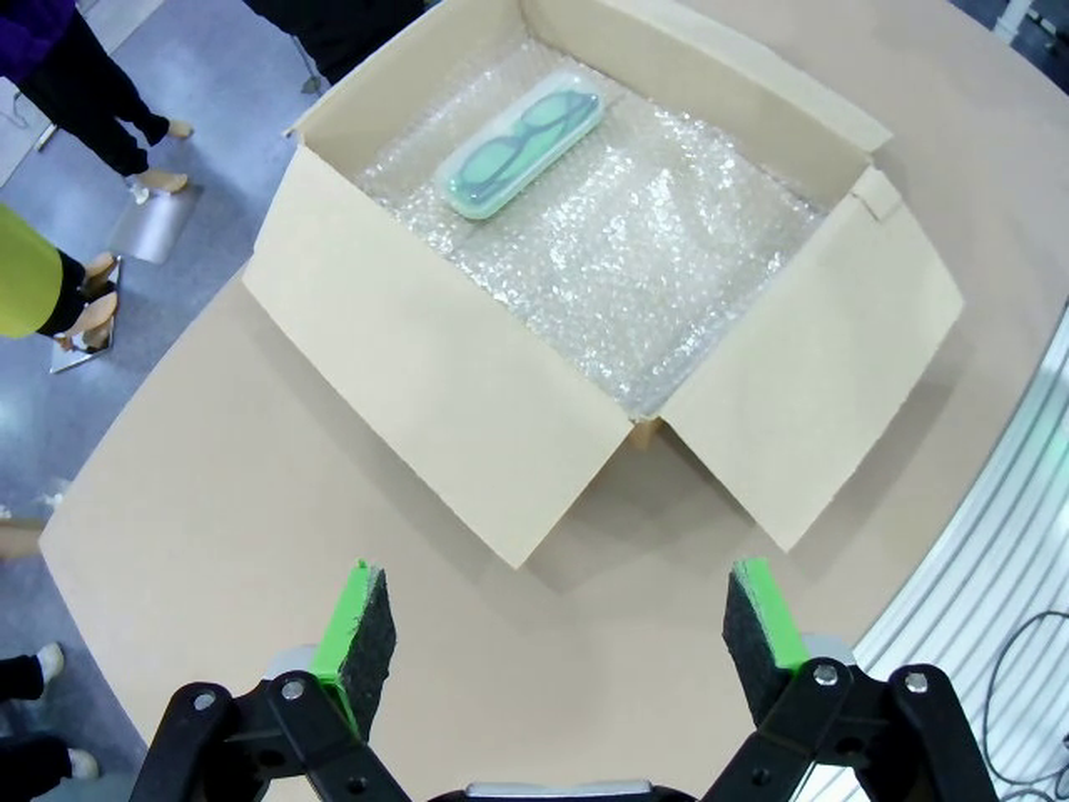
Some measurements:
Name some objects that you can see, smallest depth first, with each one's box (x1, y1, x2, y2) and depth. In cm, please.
1. open cardboard box: [244, 0, 962, 566]; 36.9 cm
2. clear bubble wrap: [354, 38, 825, 419]; 45.5 cm
3. teal eyeglasses: [444, 89, 603, 219]; 46.6 cm

